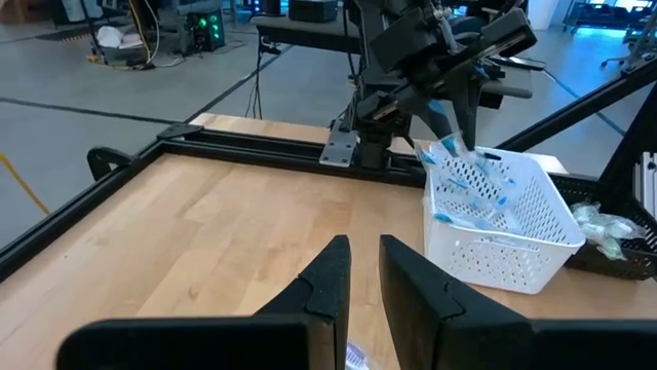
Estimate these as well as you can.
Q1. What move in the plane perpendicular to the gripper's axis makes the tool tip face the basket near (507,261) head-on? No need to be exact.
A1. 7 inches right, then 5 inches down

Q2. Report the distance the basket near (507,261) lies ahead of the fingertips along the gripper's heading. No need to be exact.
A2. 8 inches

